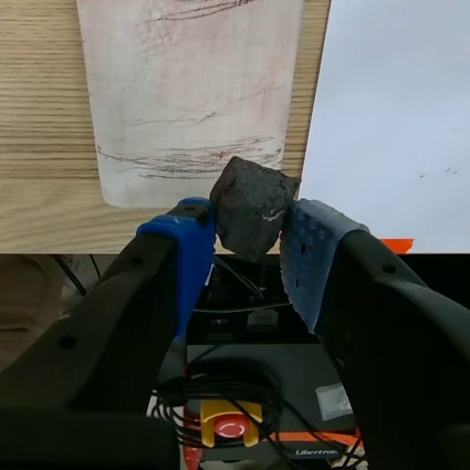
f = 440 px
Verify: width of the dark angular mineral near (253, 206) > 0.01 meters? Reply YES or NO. YES
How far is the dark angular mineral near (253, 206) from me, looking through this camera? 4.9 inches or so.
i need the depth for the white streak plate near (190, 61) 4.9 inches from the camera.
